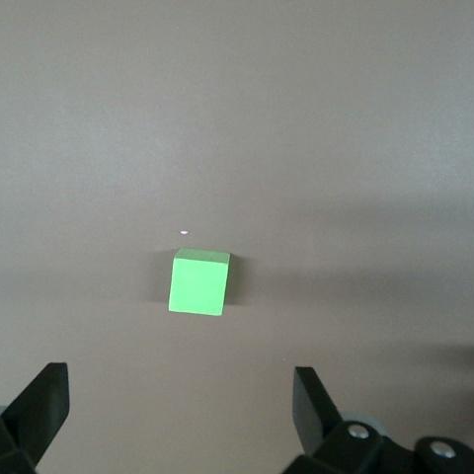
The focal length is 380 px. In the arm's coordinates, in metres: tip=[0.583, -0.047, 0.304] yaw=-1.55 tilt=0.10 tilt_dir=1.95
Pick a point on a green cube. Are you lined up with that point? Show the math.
Green cube: pixel (198, 271)
Where the gripper would land: (218, 270)
Gap right in the image ≈ -0.021 m
Gap up in the image ≈ -0.001 m
Image right, in the arm's axes = (cos(yaw), sin(yaw)) = (cos(-1.55), sin(-1.55)) = (0.021, -1.000)
Image up, in the arm's axes = (-sin(yaw), cos(yaw)) = (1.000, 0.021)
Move = gap right × image right + gap up × image up = -0.021 × (0.021, -1.000) + (-0.001) × (1.000, 0.021) = (-0.001, 0.021) m
New position = tip + move = (0.583, -0.047) + (-0.001, 0.021) = (0.582, -0.026) m
Length of the move = √((-0.001)² + 0.021²) = 0.021 m
Lined up (within 0.02 m)? 0.021 ≥ 0.02, so no
